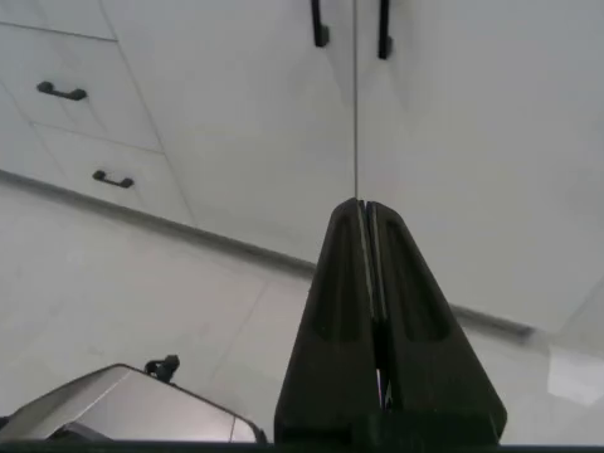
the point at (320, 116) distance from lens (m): 0.580
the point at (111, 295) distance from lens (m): 1.030
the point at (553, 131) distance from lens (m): 0.444
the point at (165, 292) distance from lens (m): 1.013
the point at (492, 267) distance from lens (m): 0.652
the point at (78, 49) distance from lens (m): 0.710
